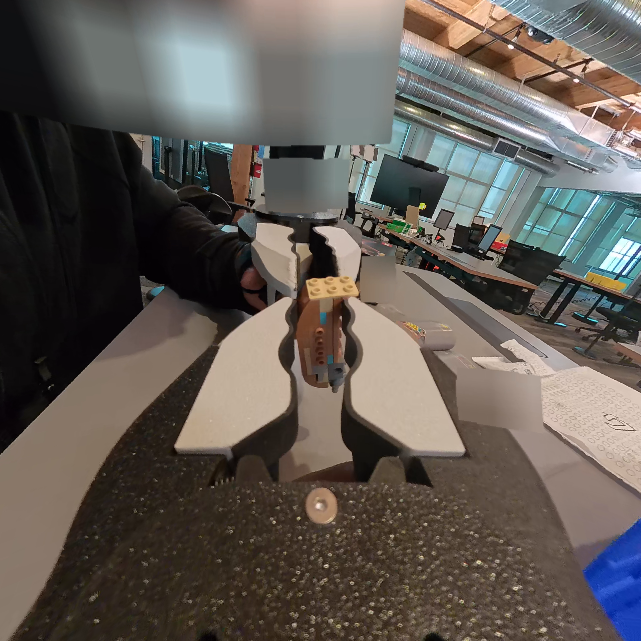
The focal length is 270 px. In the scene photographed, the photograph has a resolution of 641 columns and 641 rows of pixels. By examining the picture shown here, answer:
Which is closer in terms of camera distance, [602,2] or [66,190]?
[66,190]

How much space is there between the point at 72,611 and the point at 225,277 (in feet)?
1.081

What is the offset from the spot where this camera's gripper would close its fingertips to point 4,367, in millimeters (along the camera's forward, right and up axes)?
(23, -196, -39)

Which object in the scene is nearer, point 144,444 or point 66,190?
point 144,444

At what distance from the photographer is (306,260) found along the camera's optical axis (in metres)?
0.199

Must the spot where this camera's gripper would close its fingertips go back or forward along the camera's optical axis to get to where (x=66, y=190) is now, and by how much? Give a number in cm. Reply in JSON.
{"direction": "forward", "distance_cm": 6.9}

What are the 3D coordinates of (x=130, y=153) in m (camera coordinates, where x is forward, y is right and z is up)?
(0.301, -0.213, 0.187)

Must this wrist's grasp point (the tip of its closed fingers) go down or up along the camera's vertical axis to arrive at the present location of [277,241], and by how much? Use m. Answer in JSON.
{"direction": "up", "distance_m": 0.040}

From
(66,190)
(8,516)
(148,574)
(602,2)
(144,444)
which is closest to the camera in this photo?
(148,574)

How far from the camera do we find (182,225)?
360 mm

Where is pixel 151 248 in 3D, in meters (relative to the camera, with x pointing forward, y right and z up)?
(0.363, -0.229, 0.097)

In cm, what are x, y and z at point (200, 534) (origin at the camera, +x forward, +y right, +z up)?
(4.6, -2.0, -3.6)

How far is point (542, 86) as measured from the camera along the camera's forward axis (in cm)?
414.8

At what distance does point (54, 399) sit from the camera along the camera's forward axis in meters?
0.212

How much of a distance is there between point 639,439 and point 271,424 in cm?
45.9

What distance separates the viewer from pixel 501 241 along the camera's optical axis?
14.709ft

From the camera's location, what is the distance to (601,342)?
3898 millimetres

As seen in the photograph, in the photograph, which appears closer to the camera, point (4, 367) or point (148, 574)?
point (148, 574)

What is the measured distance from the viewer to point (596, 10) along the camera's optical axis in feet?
6.626

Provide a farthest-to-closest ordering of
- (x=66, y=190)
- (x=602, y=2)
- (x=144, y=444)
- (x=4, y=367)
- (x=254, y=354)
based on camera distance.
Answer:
1. (x=602, y=2)
2. (x=66, y=190)
3. (x=4, y=367)
4. (x=254, y=354)
5. (x=144, y=444)

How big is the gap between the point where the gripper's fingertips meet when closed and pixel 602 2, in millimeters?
3610

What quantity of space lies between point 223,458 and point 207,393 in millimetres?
21

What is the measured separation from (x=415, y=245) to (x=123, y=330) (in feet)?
11.687

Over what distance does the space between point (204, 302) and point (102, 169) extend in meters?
0.175

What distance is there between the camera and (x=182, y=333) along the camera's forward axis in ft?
0.997

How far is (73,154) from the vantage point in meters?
0.225

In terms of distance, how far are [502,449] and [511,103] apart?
231.88 inches
